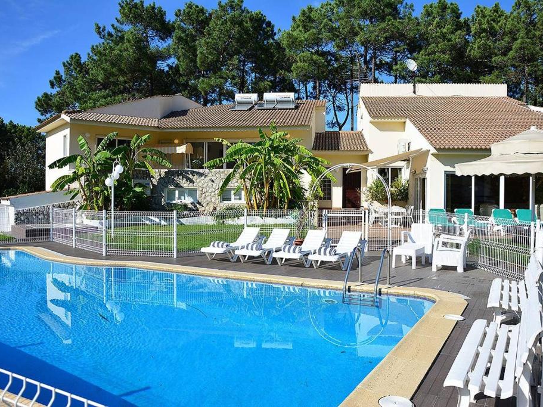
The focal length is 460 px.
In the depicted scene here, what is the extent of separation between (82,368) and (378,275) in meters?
5.48

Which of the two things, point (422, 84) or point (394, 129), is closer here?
point (394, 129)

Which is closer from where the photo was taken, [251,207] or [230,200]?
[251,207]

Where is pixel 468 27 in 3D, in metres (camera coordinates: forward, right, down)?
(39.27, 17.00, -15.25)

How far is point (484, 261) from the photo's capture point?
465 inches

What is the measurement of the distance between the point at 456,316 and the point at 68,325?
708 centimetres

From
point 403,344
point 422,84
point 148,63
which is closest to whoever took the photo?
point 403,344

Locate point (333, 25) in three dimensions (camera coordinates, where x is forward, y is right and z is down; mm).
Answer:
(39533, 5361, -15390)

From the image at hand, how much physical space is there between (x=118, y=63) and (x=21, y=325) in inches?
1364

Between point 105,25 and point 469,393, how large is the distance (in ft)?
153

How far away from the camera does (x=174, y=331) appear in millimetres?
8313

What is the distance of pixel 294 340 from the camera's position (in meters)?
7.74

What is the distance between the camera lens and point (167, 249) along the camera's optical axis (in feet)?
49.7

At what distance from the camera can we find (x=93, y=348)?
7513 mm

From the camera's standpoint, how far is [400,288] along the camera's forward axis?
9978 millimetres

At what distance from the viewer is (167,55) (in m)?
42.2

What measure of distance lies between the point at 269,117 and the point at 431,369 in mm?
25649

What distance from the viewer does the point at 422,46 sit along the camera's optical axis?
39337 mm

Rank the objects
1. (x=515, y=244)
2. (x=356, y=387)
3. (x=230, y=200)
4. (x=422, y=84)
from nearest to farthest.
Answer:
(x=356, y=387), (x=515, y=244), (x=230, y=200), (x=422, y=84)

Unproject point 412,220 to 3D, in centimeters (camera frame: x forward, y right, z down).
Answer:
(1446, 447, 53)

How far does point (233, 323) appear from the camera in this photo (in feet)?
28.8

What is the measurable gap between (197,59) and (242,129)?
1546cm

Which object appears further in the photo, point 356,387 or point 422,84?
point 422,84
